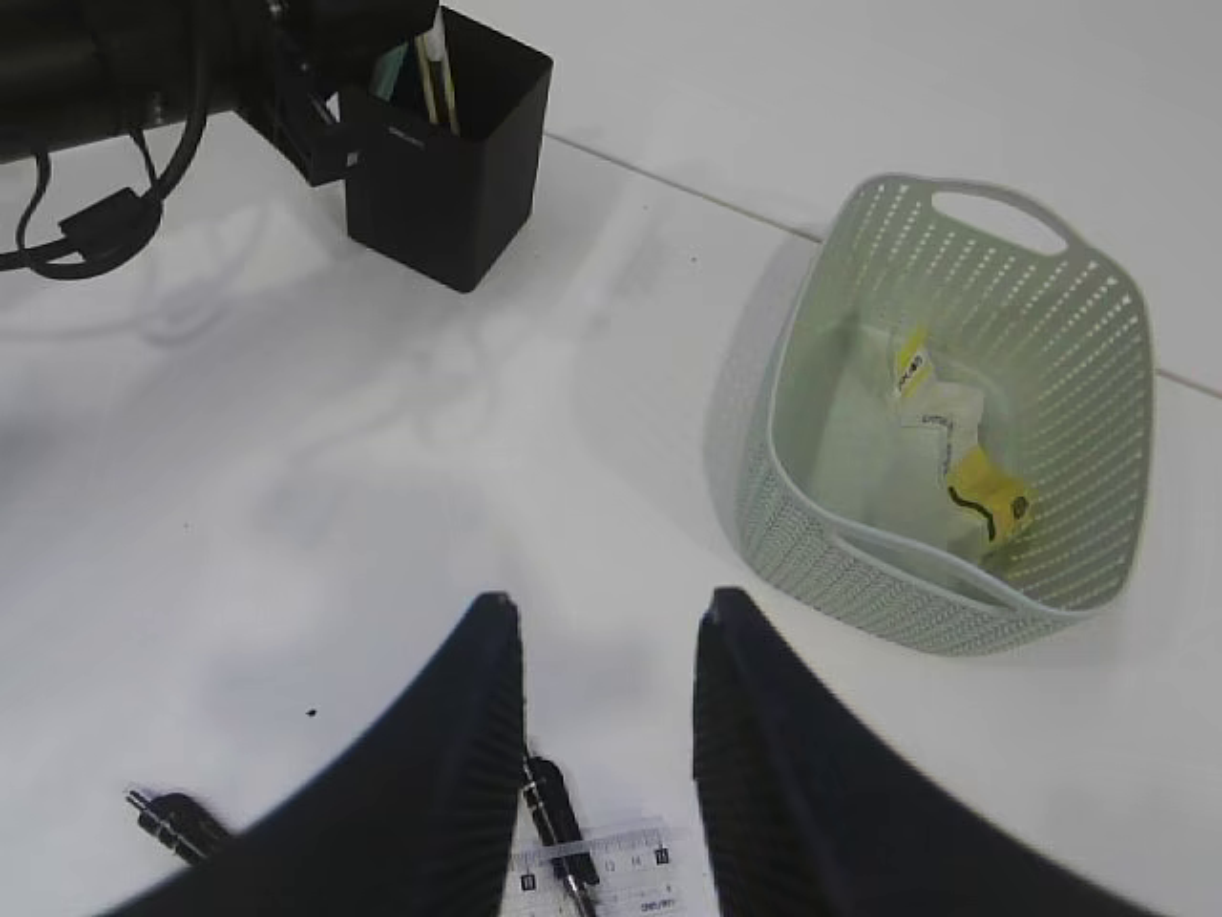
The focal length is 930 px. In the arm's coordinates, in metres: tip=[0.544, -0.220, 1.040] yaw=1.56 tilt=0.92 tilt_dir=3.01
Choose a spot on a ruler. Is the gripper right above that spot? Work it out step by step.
Ruler: pixel (638, 864)
Spot straight below the gripper: (482, 817)
Error right in the picture ≈ 0.057 m
Error up in the picture ≈ -0.016 m
Picture right, in the arm's axes = (cos(yaw), sin(yaw)) = (cos(1.56), sin(1.56)) = (0.011, 1.000)
Picture up, in the arm's axes = (-sin(yaw), cos(yaw)) = (-1.000, 0.011)
Move = error right × picture right + error up × picture up = 0.057 × (0.011, 1.000) + (-0.016) × (-1.000, 0.011) = (0.017, 0.057) m
New position = tip + move = (0.544, -0.220) + (0.017, 0.057) = (0.561, -0.163) m
Distance to move = √(0.017² + 0.057²) = 0.059 m
Lined up (within 0.02 m)? 0.059 ≥ 0.02, so no
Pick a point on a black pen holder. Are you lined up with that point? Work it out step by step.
Black pen holder: pixel (440, 201)
Spot straight below the gripper: (482, 817)
Error right in the picture ≈ -0.035 m
Error up in the picture ≈ 0.266 m
Picture right, in the arm's axes = (cos(yaw), sin(yaw)) = (cos(1.56), sin(1.56)) = (0.011, 1.000)
Picture up, in the arm's axes = (-sin(yaw), cos(yaw)) = (-1.000, 0.011)
Move = error right × picture right + error up × picture up = -0.035 × (0.011, 1.000) + 0.266 × (-1.000, 0.011) = (-0.266, -0.032) m
New position = tip + move = (0.544, -0.220) + (-0.266, -0.032) = (0.278, -0.252) m
Distance to move = √((-0.266)² + (-0.032)²) = 0.268 m
Lined up (within 0.02 m)? 0.268 ≥ 0.02, so no
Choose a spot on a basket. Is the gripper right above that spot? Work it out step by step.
Basket: pixel (1045, 333)
Spot straight below the gripper: (482, 817)
Error right in the picture ≈ 0.273 m
Error up in the picture ≈ 0.226 m
Picture right, in the arm's axes = (cos(yaw), sin(yaw)) = (cos(1.56), sin(1.56)) = (0.011, 1.000)
Picture up, in the arm's axes = (-sin(yaw), cos(yaw)) = (-1.000, 0.011)
Move = error right × picture right + error up × picture up = 0.273 × (0.011, 1.000) + 0.226 × (-1.000, 0.011) = (-0.223, 0.275) m
New position = tip + move = (0.544, -0.220) + (-0.223, 0.275) = (0.321, 0.055) m
Distance to move = √((-0.223)² + 0.275²) = 0.354 m
Lined up (within 0.02 m)? 0.354 ≥ 0.02, so no
